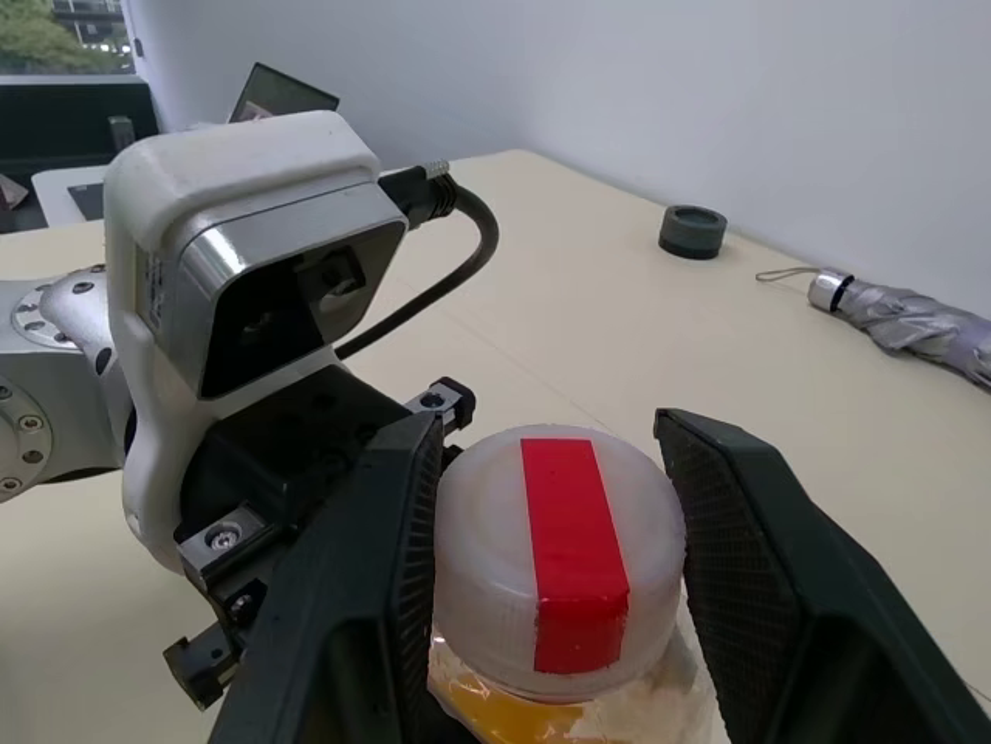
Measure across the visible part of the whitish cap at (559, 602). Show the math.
Real size ≈ 4.0 cm
Opposite edges: (559, 427), (559, 701)
Size in the image = 701 - 427 = 274 px
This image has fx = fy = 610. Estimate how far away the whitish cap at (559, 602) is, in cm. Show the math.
Distance = focal length * real size / size in the image = 610 * 4.0 / 274 = 8.9 cm
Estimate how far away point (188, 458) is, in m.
0.145
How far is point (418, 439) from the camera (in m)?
0.087
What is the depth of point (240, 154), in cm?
10.8
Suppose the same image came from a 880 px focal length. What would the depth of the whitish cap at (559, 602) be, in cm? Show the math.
Distance = focal length * real size / size in the image = 880 * 4.0 / 274 = 12.8 cm
